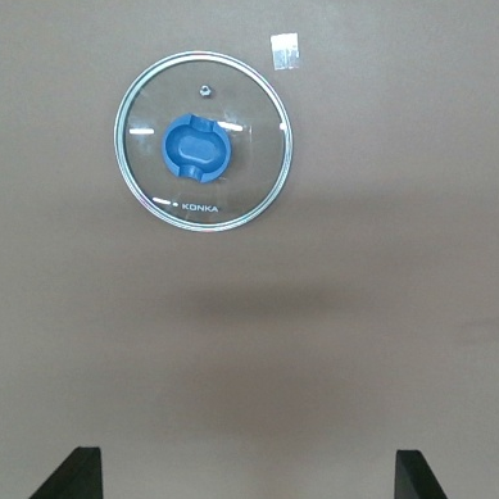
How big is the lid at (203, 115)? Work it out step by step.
True size ≈ 16.9 cm
Opposite edges: (203, 51), (203, 230)
Apparent size = 230 - 51 = 179 px
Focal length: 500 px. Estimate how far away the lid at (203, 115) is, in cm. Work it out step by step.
Distance from the camera = focal length * true size / apparent size = 500 * 16.9 / 179 = 47.2 cm
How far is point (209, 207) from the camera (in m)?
0.50
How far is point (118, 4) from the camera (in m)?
0.44
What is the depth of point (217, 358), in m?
0.56
